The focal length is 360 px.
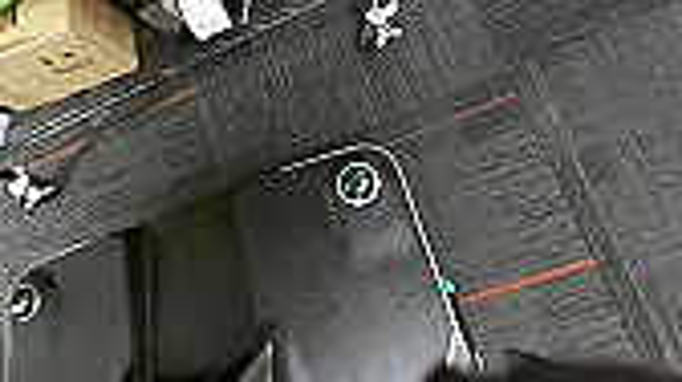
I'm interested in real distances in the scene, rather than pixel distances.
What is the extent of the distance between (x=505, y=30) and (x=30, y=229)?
3.917 feet

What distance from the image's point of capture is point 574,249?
2.079 feet

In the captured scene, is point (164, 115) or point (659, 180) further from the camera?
point (164, 115)

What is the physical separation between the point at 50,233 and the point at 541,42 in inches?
46.79

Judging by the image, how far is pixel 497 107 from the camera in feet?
2.25

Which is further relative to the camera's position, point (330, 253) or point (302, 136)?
point (302, 136)

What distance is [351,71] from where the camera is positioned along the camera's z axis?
29.83 inches

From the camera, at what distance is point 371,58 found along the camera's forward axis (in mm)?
750

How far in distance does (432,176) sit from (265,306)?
1.371ft

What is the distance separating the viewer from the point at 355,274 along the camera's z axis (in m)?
0.43

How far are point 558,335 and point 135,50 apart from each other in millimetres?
903

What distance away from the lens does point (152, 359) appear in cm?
49.6

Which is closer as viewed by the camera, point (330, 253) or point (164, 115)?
point (330, 253)

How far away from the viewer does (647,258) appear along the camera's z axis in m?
0.61

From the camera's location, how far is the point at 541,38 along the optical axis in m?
0.68

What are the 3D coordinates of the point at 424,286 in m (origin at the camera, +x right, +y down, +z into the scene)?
(0.106, 0.105, 0.404)

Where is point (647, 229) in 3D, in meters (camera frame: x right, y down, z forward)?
(0.550, 0.062, 0.612)

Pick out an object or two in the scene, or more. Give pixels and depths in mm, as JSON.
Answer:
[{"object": "small caster wheel", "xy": [379, 22], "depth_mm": 667}]
